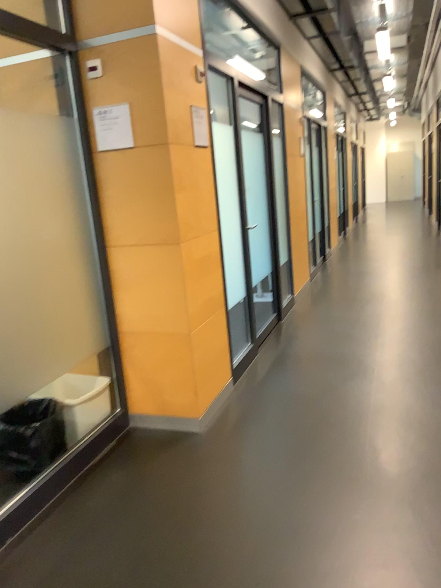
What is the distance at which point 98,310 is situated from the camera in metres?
2.79

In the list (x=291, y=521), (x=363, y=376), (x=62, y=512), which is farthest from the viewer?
(x=363, y=376)

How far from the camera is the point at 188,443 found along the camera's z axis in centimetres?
268

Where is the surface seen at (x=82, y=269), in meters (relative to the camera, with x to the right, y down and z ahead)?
(-0.78, -0.13, 2.77)

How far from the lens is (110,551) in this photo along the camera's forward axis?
6.26ft

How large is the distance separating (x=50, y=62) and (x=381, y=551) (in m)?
2.70

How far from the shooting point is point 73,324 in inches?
106

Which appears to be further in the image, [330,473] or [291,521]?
[330,473]

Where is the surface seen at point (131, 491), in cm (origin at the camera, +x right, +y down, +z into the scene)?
(-42, 93, 228)

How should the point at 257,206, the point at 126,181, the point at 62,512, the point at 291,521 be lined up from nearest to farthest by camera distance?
the point at 291,521 → the point at 62,512 → the point at 126,181 → the point at 257,206

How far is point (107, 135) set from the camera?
252cm

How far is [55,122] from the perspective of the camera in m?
2.62

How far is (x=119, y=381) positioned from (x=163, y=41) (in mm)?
1841

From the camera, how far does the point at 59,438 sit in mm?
2490

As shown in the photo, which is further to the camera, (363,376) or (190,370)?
(363,376)

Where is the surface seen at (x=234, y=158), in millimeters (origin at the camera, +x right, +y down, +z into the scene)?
(95, -981, 3590)

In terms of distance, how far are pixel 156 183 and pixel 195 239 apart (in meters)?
0.41

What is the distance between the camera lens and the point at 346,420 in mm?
2758

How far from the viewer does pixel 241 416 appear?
2943 millimetres

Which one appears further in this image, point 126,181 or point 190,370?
point 190,370

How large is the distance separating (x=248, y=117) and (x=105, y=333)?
221 cm

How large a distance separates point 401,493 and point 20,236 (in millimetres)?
1984

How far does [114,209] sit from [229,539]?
169 centimetres
